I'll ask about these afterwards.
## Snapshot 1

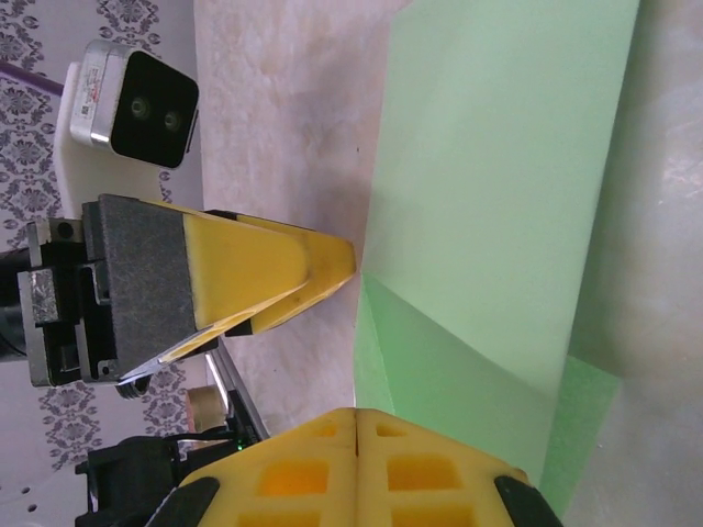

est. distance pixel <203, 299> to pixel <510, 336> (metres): 0.090
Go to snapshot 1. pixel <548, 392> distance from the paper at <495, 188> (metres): 0.058
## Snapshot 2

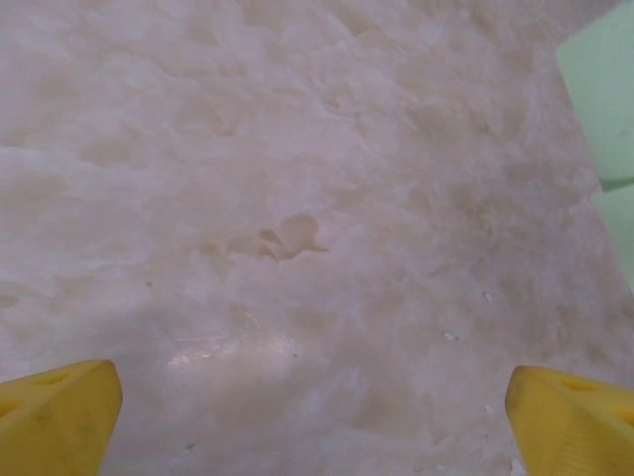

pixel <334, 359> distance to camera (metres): 0.230
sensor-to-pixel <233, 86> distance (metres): 0.255
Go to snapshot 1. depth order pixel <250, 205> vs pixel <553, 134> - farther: pixel <250, 205>
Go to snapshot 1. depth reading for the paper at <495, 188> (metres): 0.125
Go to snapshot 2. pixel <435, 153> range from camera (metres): 0.312
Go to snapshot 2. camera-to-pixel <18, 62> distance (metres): 0.206
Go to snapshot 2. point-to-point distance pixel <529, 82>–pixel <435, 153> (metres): 0.176
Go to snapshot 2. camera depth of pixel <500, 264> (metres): 0.307
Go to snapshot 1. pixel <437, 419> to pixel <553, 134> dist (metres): 0.101
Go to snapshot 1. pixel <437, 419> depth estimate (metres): 0.153
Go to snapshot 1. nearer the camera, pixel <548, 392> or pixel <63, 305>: pixel <548, 392>
